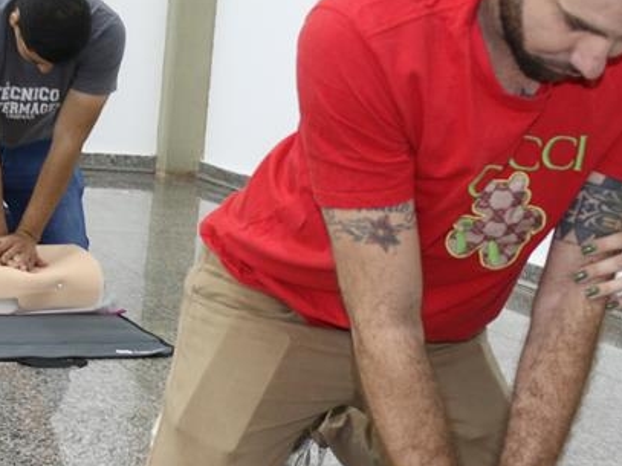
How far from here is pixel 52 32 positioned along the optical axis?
9.59 ft

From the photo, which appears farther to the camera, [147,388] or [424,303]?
[147,388]

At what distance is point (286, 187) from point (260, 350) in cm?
21

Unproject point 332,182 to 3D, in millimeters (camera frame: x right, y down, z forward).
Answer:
(23, -53, 1440)

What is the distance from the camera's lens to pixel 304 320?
1759 mm

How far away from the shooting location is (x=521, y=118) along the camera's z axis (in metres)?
1.44

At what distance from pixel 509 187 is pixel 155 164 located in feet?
18.2

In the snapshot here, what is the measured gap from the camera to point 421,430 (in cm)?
141

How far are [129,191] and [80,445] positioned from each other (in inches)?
150

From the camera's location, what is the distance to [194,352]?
178 cm

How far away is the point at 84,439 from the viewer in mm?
2347

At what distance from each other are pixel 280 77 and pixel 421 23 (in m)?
4.61

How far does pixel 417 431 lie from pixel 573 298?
258mm

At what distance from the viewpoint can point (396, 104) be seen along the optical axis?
55.2 inches

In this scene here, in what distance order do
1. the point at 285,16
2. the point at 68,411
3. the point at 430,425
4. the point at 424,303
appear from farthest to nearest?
1. the point at 285,16
2. the point at 68,411
3. the point at 424,303
4. the point at 430,425

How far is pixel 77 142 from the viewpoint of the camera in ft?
10.8

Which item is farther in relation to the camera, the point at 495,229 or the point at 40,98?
the point at 40,98

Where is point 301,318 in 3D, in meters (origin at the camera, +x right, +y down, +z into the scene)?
(-0.01, 0.11, 1.76)

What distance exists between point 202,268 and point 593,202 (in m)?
0.56

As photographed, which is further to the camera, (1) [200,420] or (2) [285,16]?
(2) [285,16]

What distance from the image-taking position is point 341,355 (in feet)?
5.79

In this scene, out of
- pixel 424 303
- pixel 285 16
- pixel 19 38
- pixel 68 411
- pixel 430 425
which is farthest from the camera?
pixel 285 16

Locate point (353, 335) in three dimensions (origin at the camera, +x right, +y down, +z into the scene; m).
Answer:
(0.05, 0.11, 1.48)
